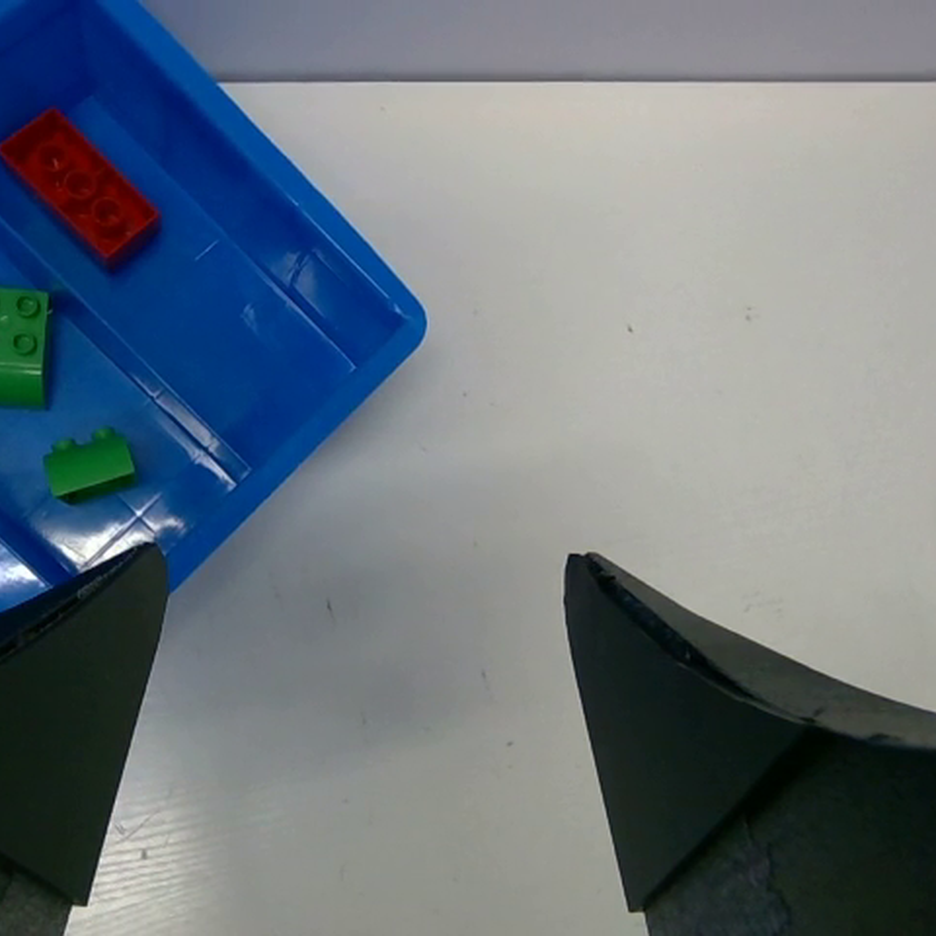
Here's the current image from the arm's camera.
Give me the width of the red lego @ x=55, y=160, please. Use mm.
31 mm
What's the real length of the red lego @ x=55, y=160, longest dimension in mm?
68 mm
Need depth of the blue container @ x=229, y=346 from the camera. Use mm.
359 mm
